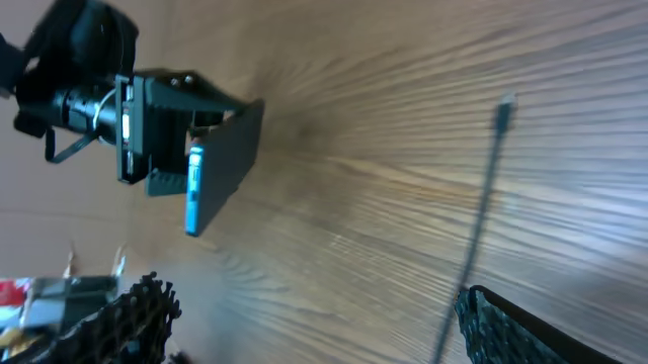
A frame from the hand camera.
Question: How far should you strafe to line up with the phone located at [218, 172]?
A. 78 millimetres to the left B. 78 millimetres to the right
Answer: A

Question: In this picture, how far from the camera is the phone located at [218, 172]?
A. 246 millimetres B. 537 millimetres
Answer: A

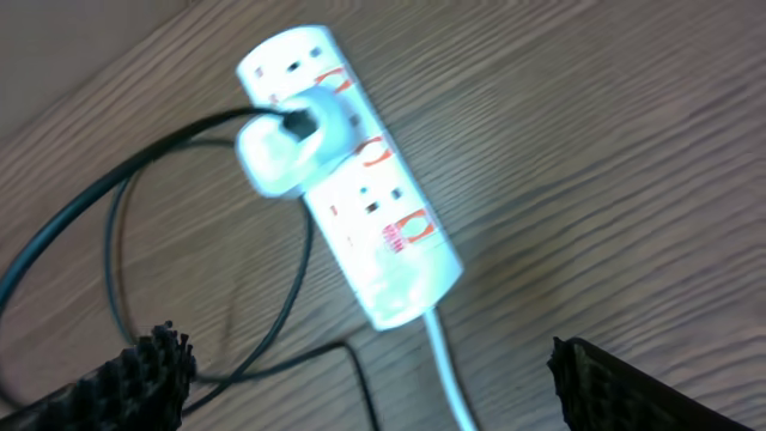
Question: How far should you strafe to line up with the adapter located at [281, 150]?
A. 58 millimetres to the right B. 58 millimetres to the left
Answer: B

Question: In this picture, how far from the camera is the adapter located at [281, 150]?
A. 736 millimetres B. 335 millimetres C. 226 millimetres D. 497 millimetres
Answer: C

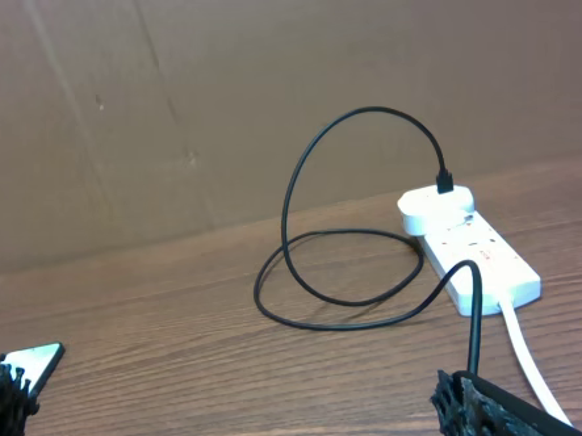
Question: How far should you strafe to line up with the socket located at [486, 255]?
A. 219 millimetres to the left B. 219 millimetres to the right
Answer: B

Question: In this picture, how far from the camera is the socket located at [486, 255]?
A. 267 millimetres B. 378 millimetres C. 189 millimetres D. 133 millimetres
Answer: B

